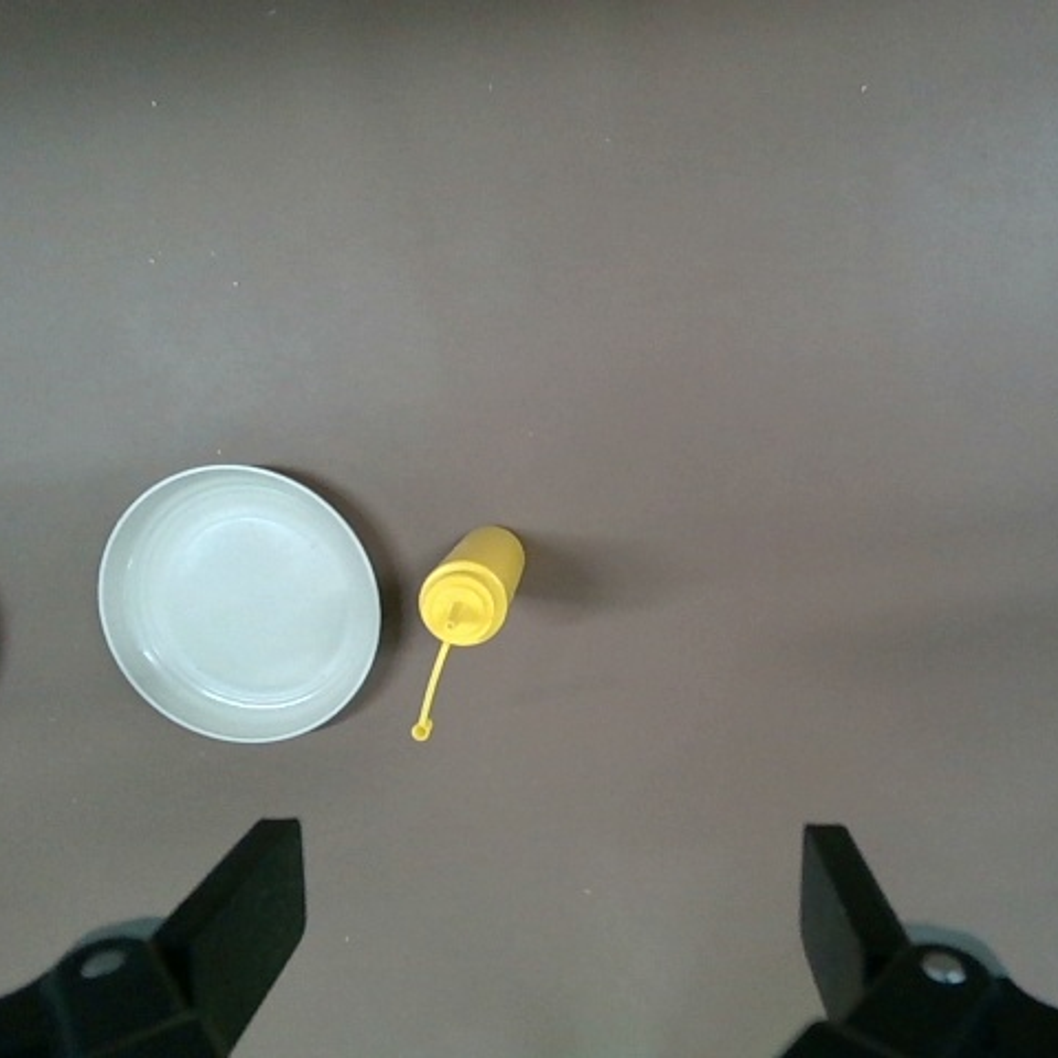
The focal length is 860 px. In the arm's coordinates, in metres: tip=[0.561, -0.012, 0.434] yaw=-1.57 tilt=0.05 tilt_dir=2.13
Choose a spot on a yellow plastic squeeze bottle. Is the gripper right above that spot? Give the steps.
Yellow plastic squeeze bottle: at (466, 596)
Spot straight below the gripper: (619, 530)
Gap right in the picture ≈ -0.077 m
Gap up in the picture ≈ -0.013 m
Picture right, in the arm's axes = (cos(yaw), sin(yaw)) = (cos(-1.57), sin(-1.57)) = (0.001, -1.000)
Picture up, in the arm's axes = (-sin(yaw), cos(yaw)) = (1.000, 0.001)
Move = gap right · picture right + gap up · picture up = -0.077 · (0.001, -1.000) + (-0.013) · (1.000, 0.001) = (-0.013, 0.077) m
Target = tip + move = (0.561, -0.012) + (-0.013, 0.077) = (0.548, 0.065) m
Length of the move = √((-0.013)² + 0.077²) = 0.078 m
Lined up (within 0.02 m)? 0.078 ≥ 0.02, so no
